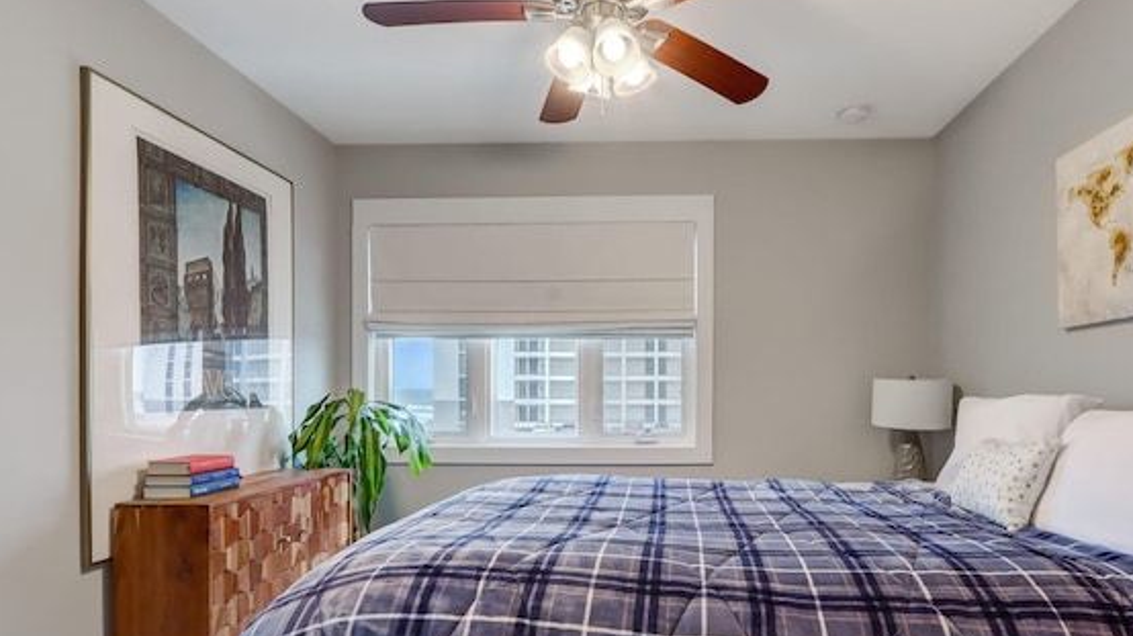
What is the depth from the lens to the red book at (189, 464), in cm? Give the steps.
Edges: (144, 470), (234, 458)
Actual span across the view ~ 30.9 cm
Span in the image = sqrt((234 - 144)**2 + (470 - 458)**2) = 91 px
Focal length ~ 570 px
Depth = focal length * actual span / span in the image = 570 * 30.9 / 91 = 193.5 cm
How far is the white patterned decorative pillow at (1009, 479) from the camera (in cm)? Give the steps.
Edges: (1048, 440), (1008, 530)
Actual span across the view ~ 27.2 cm
Span in the image = sqrt((1048 - 1008)**2 + (530 - 440)**2) = 98 px
Depth = focal length * actual span / span in the image = 570 * 27.2 / 98 = 158.2 cm
